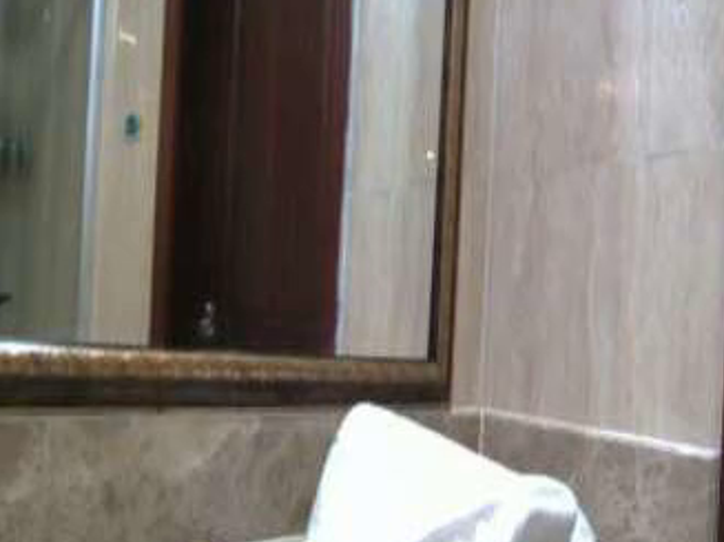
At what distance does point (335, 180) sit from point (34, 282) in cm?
143.8

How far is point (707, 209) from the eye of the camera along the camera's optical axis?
92.5 centimetres

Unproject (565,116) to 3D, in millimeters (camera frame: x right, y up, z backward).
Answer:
(304, 172, -1092)

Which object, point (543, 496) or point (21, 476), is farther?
point (543, 496)

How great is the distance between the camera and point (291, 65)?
1784mm

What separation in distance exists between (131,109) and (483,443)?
1.491 meters

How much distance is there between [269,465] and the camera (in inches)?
34.15

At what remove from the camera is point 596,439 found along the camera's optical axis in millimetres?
981

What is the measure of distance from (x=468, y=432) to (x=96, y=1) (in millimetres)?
1837

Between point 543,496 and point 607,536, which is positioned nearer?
point 543,496

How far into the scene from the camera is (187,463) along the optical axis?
2.626 feet

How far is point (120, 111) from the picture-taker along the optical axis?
2246 millimetres

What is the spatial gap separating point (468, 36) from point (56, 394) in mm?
701

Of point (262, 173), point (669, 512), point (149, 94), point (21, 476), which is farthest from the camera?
point (149, 94)

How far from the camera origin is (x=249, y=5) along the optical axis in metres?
1.960

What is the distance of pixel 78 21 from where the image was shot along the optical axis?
243.4 cm

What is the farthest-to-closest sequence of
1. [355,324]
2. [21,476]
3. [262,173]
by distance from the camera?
[262,173], [355,324], [21,476]

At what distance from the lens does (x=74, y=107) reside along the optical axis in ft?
7.961

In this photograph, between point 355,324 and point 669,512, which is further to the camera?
point 355,324

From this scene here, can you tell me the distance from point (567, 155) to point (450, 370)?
0.968ft

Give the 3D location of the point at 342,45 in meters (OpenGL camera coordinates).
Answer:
(-0.039, 0.334, -1.458)

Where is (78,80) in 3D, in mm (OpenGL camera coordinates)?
(-934, 468, -2415)

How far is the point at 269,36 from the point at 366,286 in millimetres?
751
